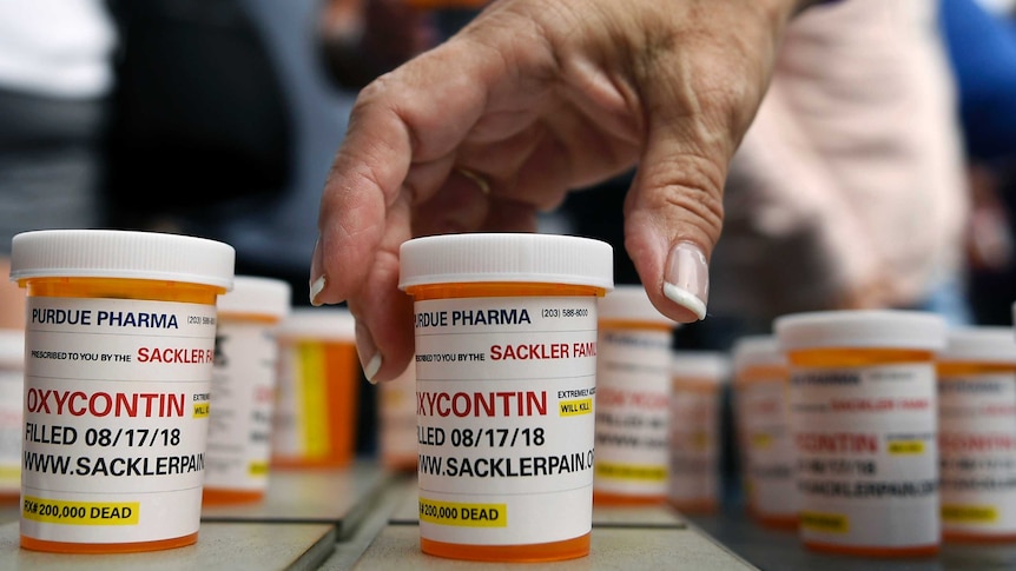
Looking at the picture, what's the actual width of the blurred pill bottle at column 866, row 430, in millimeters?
Maybe 39 mm.
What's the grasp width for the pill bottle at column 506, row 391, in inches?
1.7 in, roughly.
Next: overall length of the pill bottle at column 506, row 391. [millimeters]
It measures roughly 77 mm.
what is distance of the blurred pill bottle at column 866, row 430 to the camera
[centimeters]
38.9 cm from the camera.
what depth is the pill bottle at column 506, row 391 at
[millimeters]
Approximately 329 mm.
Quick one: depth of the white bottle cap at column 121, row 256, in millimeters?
About 330 mm.
